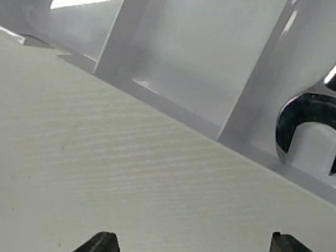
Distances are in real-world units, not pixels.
Q1. What's the straight distance from the spot at pixel (265, 31) over to the spot at pixel (183, 137)?
A1. Roughly 3.1 in.

Q2. Which one is closer to the lens, the spot at pixel (13, 250) or the spot at pixel (183, 137), in this image?
A2. It's the spot at pixel (183, 137).

Q3. Give the 3D distance separating the spot at pixel (79, 237) and the spot at pixel (13, 250).
A3. My estimate is 2.2 in.

Q4. What's the camera depth reading for the spot at pixel (324, 96)?
A4. Approximately 10.5 in.

